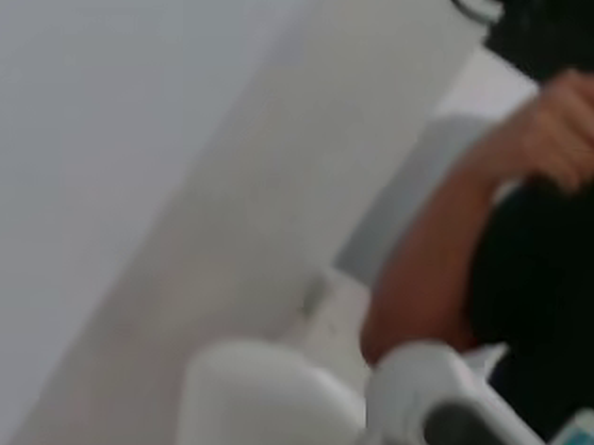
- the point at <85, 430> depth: 806 millimeters.
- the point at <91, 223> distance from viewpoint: 706 millimeters.
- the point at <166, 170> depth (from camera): 714 millimeters.
